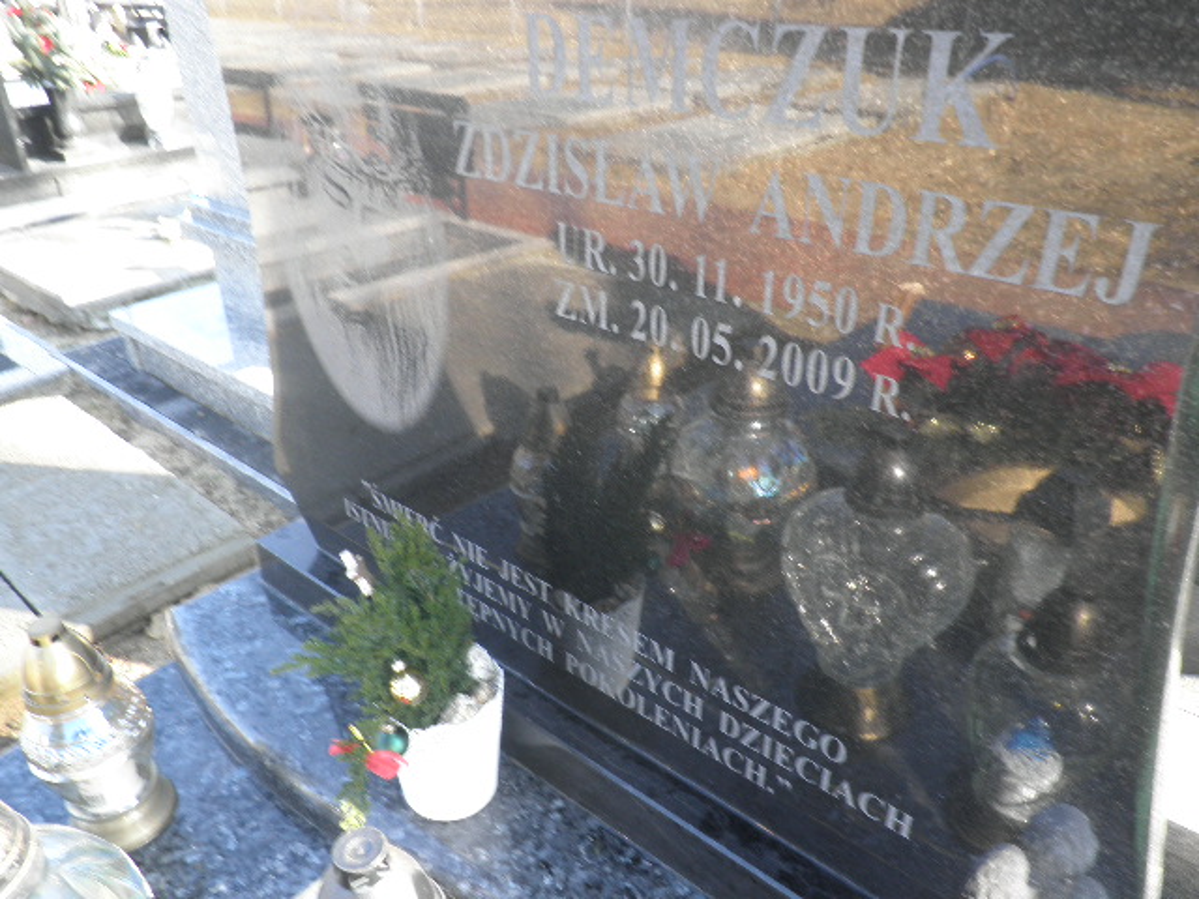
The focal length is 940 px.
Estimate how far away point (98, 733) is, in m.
0.890
